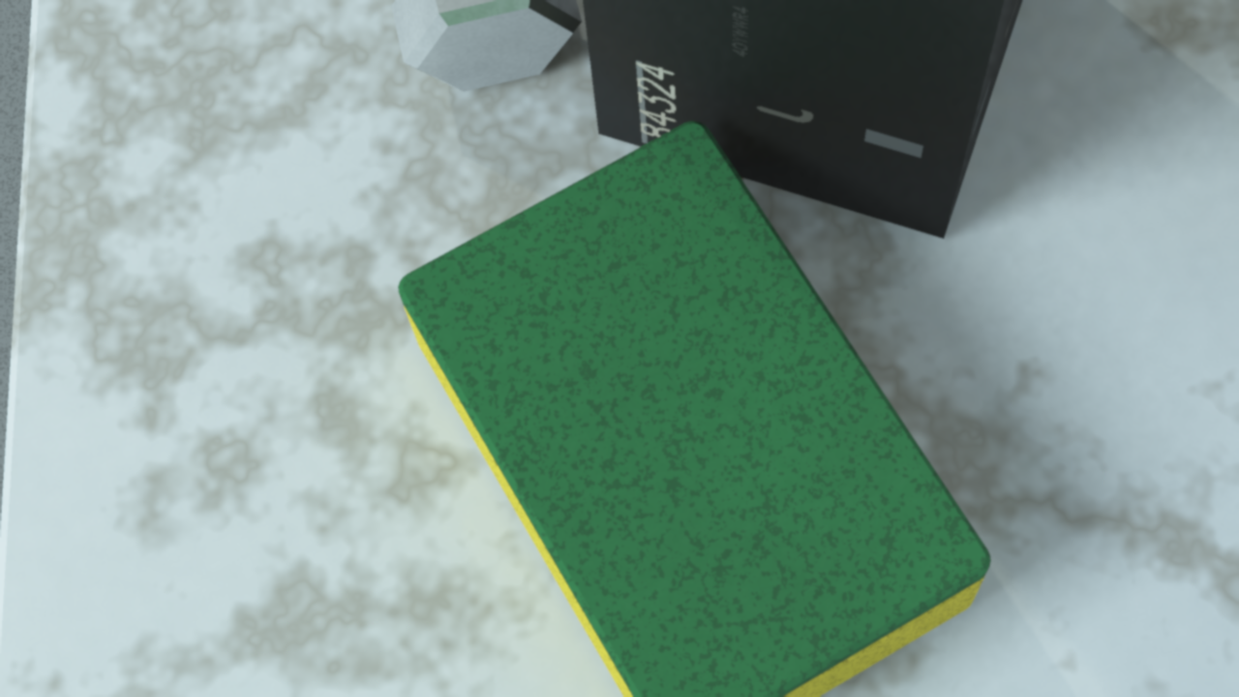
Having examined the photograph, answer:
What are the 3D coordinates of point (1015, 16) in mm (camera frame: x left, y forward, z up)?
(-78, 424, 66)

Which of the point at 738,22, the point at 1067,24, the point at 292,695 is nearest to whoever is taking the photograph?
the point at 738,22

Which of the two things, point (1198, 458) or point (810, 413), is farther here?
point (1198, 458)

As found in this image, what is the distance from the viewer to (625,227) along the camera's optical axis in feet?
1.285

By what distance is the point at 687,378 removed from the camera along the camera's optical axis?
0.381 m

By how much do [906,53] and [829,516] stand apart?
0.080 m

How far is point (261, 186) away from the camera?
430 mm

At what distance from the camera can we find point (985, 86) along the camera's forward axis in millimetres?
375

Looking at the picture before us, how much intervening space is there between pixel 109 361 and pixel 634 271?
0.353 feet

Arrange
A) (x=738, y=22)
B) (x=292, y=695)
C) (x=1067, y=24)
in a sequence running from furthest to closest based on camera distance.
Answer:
1. (x=1067, y=24)
2. (x=292, y=695)
3. (x=738, y=22)

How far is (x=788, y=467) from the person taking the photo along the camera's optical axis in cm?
37.5

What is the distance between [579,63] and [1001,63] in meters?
0.085

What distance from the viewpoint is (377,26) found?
0.441 metres

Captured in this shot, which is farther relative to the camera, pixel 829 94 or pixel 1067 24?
pixel 1067 24

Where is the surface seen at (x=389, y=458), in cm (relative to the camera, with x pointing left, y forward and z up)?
(4.4, 40.9, -2.1)

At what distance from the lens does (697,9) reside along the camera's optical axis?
36.7 cm

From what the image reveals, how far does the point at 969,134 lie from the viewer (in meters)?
0.375

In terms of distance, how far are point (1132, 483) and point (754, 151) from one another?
9.5cm

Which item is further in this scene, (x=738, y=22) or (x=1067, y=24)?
(x=1067, y=24)

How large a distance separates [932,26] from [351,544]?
14.6 centimetres

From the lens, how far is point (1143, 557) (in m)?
0.396

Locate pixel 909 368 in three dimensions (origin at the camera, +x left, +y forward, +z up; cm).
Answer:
(-5.6, 41.1, -0.4)

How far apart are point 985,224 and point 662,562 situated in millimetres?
102
